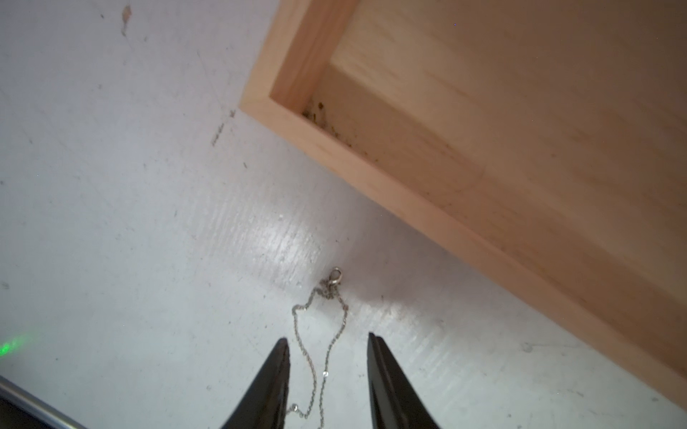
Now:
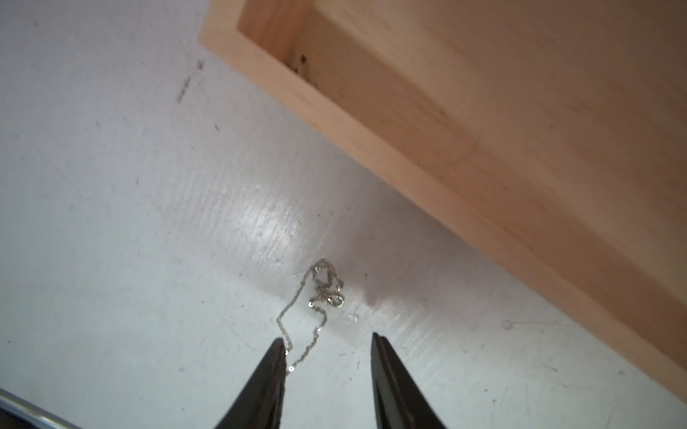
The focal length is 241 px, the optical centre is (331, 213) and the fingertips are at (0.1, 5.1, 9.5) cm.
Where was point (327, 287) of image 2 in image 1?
[344, 307]
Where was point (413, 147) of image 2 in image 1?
[422, 178]
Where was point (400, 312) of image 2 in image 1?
[416, 333]
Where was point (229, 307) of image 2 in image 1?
[253, 327]
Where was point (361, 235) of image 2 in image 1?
[376, 259]
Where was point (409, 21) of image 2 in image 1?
[413, 71]
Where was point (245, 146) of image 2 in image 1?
[270, 181]
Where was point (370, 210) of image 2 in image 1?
[384, 235]
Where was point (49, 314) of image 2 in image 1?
[93, 333]
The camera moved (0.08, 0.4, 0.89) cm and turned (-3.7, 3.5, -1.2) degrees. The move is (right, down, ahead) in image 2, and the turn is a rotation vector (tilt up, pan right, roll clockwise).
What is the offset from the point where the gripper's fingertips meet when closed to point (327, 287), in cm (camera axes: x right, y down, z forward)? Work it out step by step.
In image 1: (344, 307)
Lens distortion: small
Without the rotation = (344, 307) rotated by (3.7, -3.5, 1.2) degrees = (327, 289)
Disparity in y = 289 − 287 = 2 px, too small to triangulate
Depth ≈ 11.3 cm
Right of the camera ≈ -0.2 cm
Down from the camera ≈ 3.2 cm
From the fingertips = (right, down, depth) − fingertips = (-0.2, 3.2, 11.3) − (0.1, 5.1, 9.5) = (-0.3, -1.9, 1.8) cm
If I closed now, would that point be between the fingertips? no
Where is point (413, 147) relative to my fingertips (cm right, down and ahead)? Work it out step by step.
In image 1: (422, 178)
Lens distortion: small, but non-square pixels can throw off triangulation
Depth ≈ 9.0 cm
Right of the camera ≈ 3.1 cm
Down from the camera ≈ -2.3 cm
From the fingertips = (right, down, depth) − fingertips = (3.1, -2.3, 9.0) − (0.1, 5.1, 9.5) = (3.0, -7.4, -0.5) cm
If I closed now, would that point be between the fingertips? no
